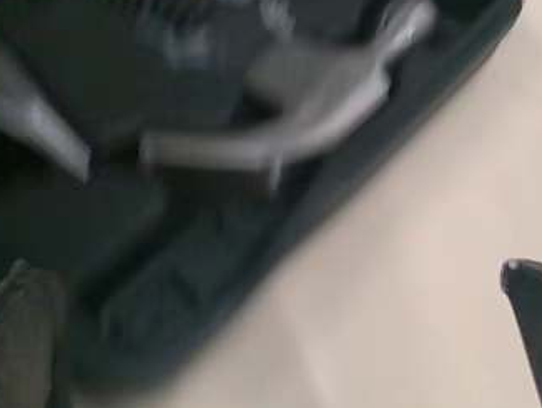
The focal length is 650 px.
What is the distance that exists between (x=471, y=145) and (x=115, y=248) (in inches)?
4.60

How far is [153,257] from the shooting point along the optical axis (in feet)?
0.541

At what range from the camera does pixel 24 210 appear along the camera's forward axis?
16.5 cm

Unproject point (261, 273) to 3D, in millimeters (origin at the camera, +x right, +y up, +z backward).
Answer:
(-2, -17, -162)

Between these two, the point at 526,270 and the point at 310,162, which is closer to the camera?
the point at 526,270

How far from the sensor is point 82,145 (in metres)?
0.177

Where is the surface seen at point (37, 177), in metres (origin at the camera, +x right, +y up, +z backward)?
(-0.062, 0.007, -0.172)

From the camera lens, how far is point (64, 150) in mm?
175

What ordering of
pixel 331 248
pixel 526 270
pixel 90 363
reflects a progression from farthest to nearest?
1. pixel 331 248
2. pixel 90 363
3. pixel 526 270

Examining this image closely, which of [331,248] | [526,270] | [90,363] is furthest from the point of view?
[331,248]

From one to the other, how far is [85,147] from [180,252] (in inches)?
1.58

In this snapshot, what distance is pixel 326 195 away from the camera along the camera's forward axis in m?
0.172

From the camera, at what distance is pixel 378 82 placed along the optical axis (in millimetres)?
194

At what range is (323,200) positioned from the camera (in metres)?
0.172

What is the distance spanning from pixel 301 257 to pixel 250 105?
46 millimetres

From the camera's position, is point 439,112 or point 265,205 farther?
point 439,112

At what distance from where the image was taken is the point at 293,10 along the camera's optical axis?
20.9cm

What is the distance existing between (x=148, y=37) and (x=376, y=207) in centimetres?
8.5

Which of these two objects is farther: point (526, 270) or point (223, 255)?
point (223, 255)

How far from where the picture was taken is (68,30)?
7.71 inches

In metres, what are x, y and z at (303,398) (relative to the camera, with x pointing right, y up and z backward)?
(0.008, -0.049, -0.164)

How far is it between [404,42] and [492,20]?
0.093ft

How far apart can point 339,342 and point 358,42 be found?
0.095 meters
